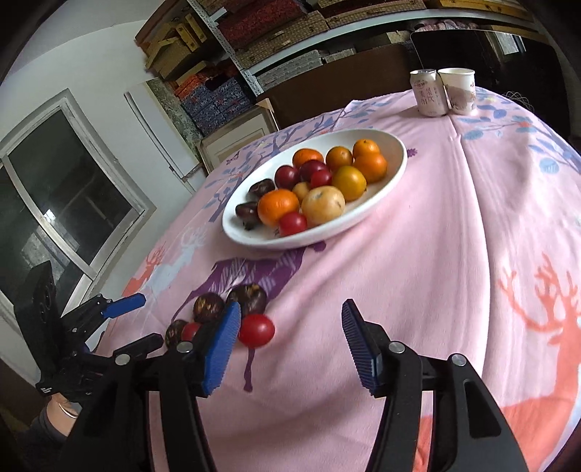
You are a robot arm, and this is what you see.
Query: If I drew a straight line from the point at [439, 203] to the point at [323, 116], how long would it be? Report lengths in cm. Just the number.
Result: 46.6
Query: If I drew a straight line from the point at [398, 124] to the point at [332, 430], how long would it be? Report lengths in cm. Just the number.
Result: 44.8
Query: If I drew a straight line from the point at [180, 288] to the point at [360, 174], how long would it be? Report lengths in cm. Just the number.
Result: 29.4
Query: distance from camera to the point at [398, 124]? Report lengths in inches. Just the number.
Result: 13.2
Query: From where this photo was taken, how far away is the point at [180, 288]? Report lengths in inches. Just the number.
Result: 12.1
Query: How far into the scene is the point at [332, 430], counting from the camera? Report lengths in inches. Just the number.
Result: 4.1
